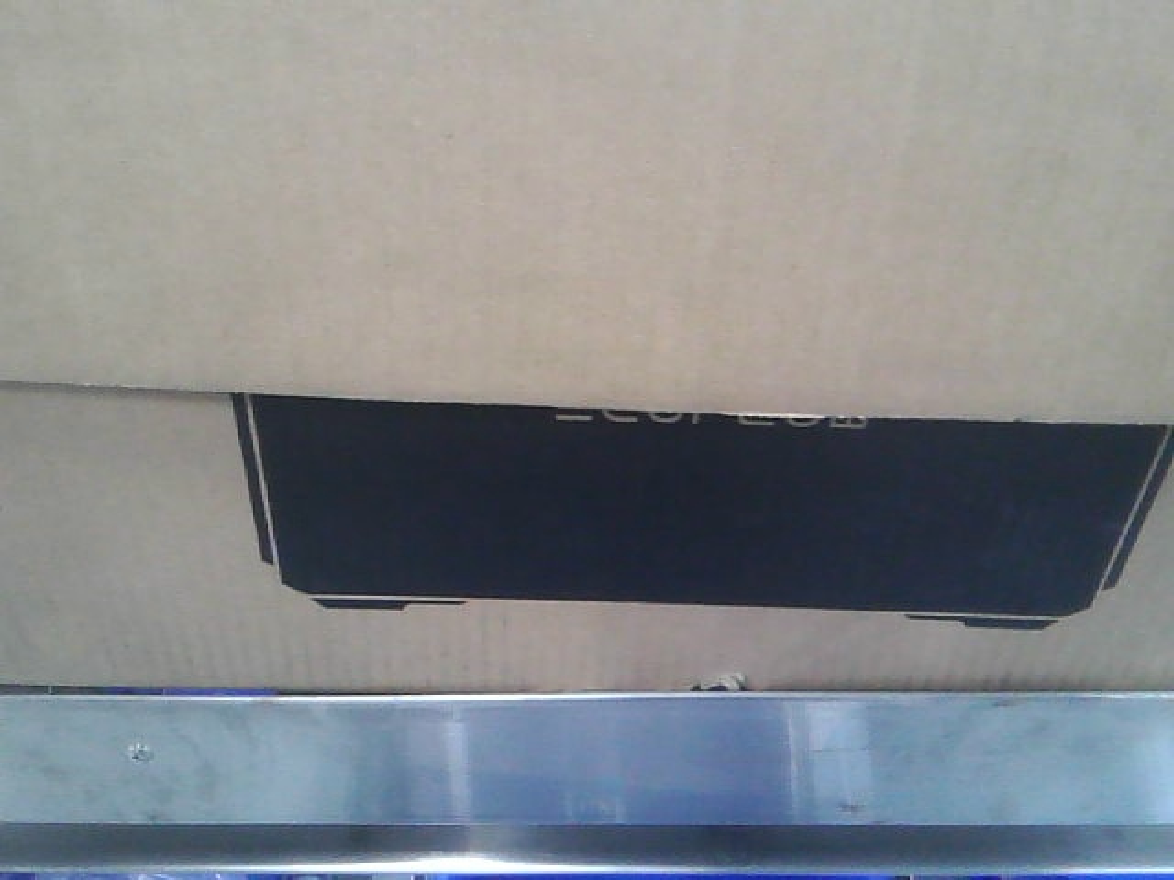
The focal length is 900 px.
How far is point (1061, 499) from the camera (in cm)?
25.5
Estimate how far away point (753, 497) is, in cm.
25.5
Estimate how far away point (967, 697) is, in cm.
29.0
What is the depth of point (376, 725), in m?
0.297
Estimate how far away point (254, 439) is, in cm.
24.4
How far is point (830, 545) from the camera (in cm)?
26.3
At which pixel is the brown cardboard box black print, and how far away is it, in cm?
(428, 407), 24.0 cm
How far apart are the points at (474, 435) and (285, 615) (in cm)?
8.9
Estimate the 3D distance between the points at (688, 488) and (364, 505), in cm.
9.2
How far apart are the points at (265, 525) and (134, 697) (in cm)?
8.9
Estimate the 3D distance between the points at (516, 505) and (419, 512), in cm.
2.8
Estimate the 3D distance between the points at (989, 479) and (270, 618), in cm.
21.6
